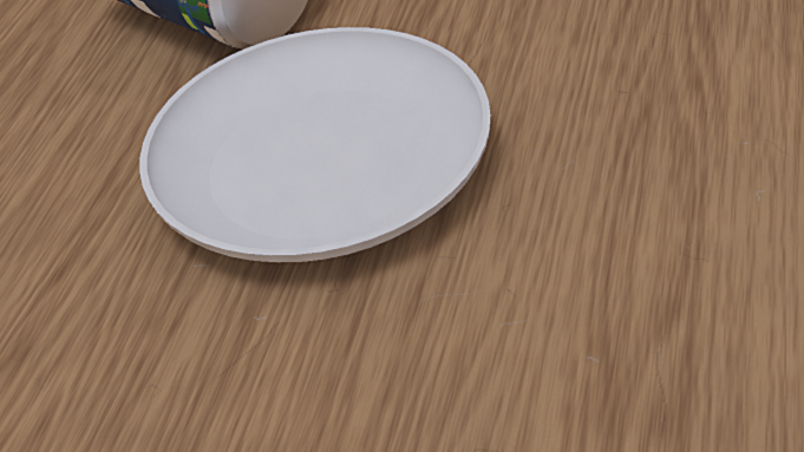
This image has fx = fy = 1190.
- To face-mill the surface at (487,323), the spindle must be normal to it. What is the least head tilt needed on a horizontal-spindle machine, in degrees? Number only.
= 90
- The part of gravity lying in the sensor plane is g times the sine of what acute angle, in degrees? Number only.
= 47
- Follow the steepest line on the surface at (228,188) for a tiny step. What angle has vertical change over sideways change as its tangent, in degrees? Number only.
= 0
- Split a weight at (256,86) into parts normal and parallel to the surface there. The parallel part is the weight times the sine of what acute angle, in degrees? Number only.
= 26
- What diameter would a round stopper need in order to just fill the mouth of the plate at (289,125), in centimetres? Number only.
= 15
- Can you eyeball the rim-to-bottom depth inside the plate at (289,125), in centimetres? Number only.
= 2
